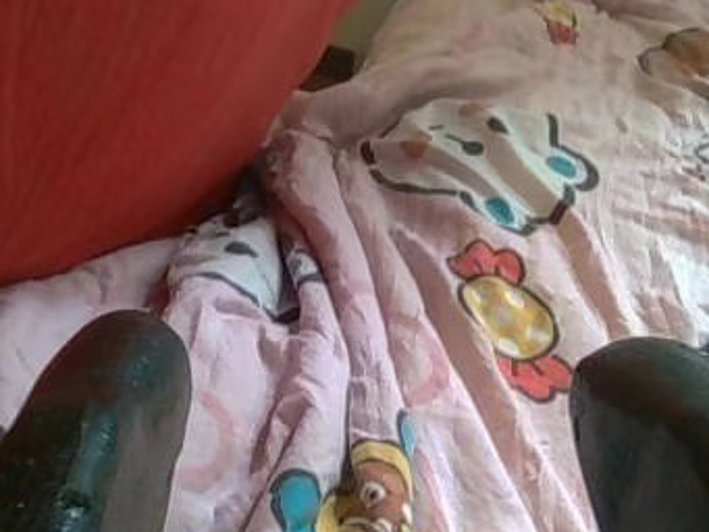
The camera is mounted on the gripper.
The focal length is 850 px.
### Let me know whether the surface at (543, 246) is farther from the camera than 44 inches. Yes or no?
no

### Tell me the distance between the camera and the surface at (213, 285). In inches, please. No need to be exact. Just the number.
18

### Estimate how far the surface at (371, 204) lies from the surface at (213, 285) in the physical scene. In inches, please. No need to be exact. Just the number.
8

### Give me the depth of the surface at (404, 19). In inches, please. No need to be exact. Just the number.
39

